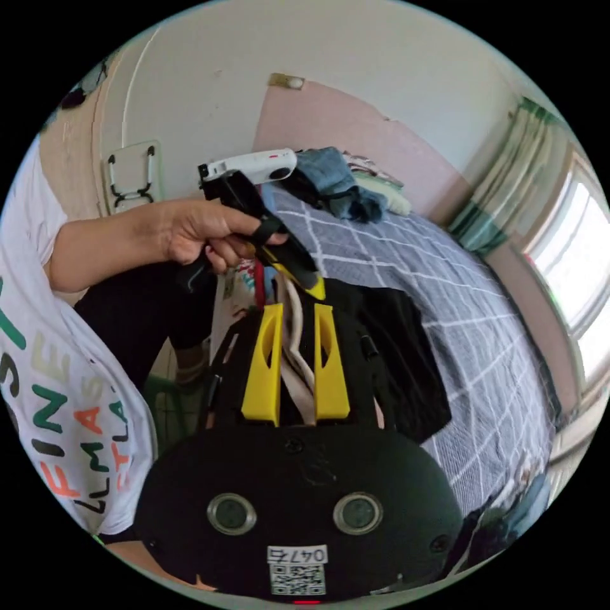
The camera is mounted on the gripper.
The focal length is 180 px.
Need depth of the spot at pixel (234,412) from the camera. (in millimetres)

about 58 mm

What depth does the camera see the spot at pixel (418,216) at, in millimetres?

about 1225 mm

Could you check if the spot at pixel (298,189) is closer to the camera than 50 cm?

no

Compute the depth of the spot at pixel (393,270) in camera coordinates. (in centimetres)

about 49.0 cm

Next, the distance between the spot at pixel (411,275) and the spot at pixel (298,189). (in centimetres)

about 55.7 cm

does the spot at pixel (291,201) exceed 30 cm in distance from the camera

yes

